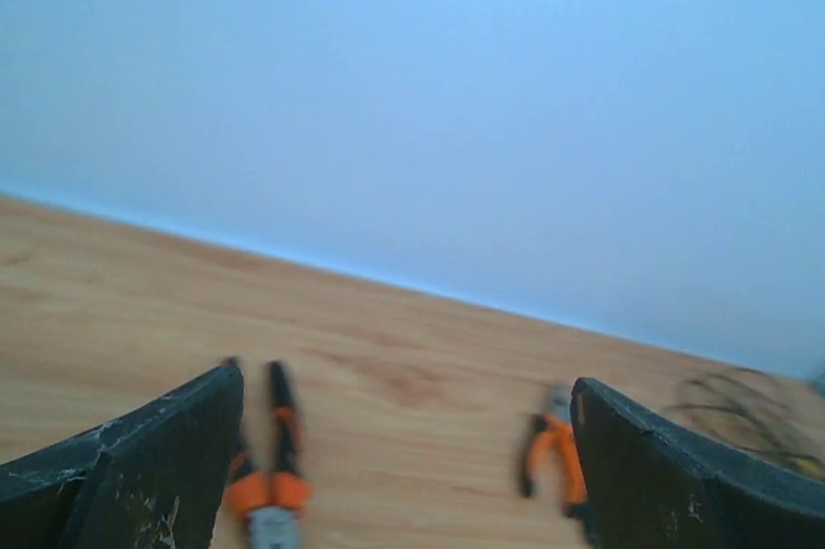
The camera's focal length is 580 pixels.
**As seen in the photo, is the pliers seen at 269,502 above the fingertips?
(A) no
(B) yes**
A

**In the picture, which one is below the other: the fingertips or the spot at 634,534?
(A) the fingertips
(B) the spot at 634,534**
B

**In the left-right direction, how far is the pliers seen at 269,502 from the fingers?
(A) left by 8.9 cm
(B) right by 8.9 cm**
A

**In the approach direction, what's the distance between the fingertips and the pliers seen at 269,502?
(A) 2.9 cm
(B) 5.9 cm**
B

